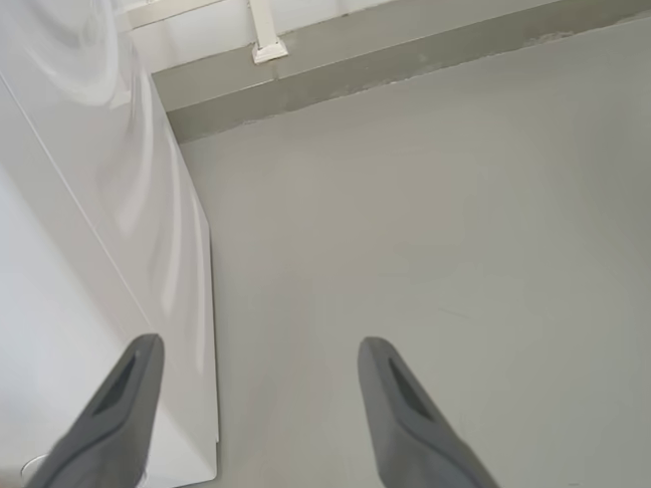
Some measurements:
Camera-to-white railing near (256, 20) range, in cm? approximately 98.8 cm
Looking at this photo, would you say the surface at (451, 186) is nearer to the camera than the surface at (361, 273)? no
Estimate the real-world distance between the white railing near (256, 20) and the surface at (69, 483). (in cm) approximately 104.1 cm
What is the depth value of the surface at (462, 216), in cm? approximately 69.1 cm
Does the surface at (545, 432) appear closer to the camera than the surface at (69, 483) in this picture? no
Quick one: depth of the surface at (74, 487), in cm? approximately 6.5 cm
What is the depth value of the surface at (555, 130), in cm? approximately 80.3 cm
